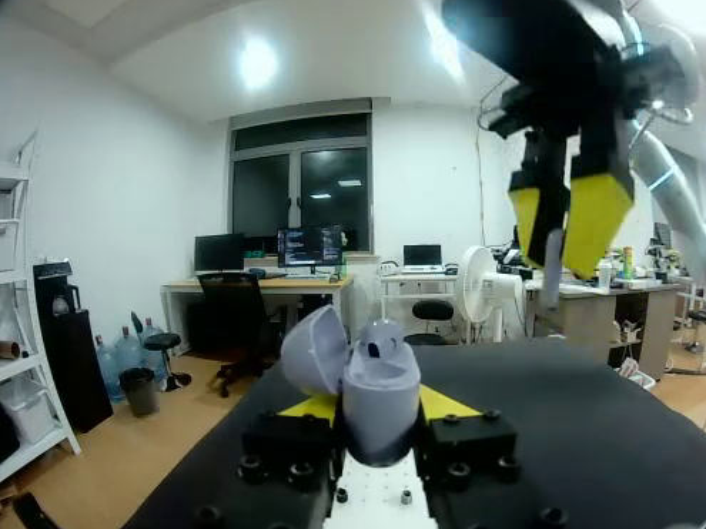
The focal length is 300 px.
Q: Seen from the camera, which is farther off, the spot at (381, 437) or the spot at (388, 72)?
(a) the spot at (388, 72) (b) the spot at (381, 437)
A: (a)
Q: Seen from the camera, which is farther off, the case located at (368, 379) or the spot at (495, 200)?
(a) the spot at (495, 200) (b) the case located at (368, 379)
A: (a)
Q: Seen from the camera, which is farther off, the spot at (608, 126) or the spot at (441, 254)?
(a) the spot at (441, 254) (b) the spot at (608, 126)
A: (a)
Q: Seen from the camera, which is farther off, the spot at (157, 161) or the spot at (184, 231)?
(a) the spot at (157, 161) (b) the spot at (184, 231)
A: (b)
Q: Please estimate how far the case located at (368, 379) lies from the spot at (495, 200).
(a) 2.96m (b) 1.36m
A: (a)
